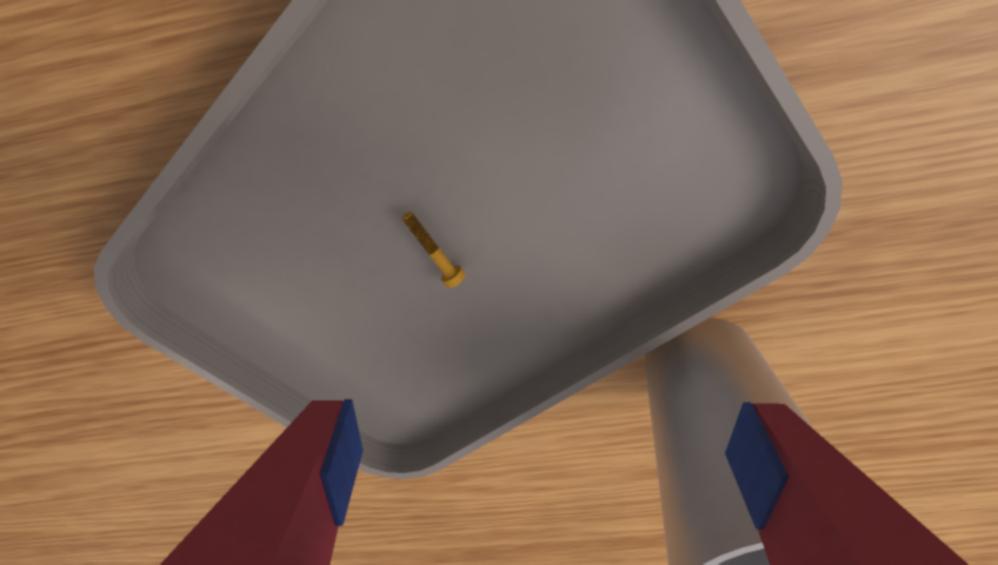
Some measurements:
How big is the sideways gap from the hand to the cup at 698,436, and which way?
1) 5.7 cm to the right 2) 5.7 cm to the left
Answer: 1
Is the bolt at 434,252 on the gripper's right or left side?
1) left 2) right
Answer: 1
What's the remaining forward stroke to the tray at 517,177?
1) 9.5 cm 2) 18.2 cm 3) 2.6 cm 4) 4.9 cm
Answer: 1
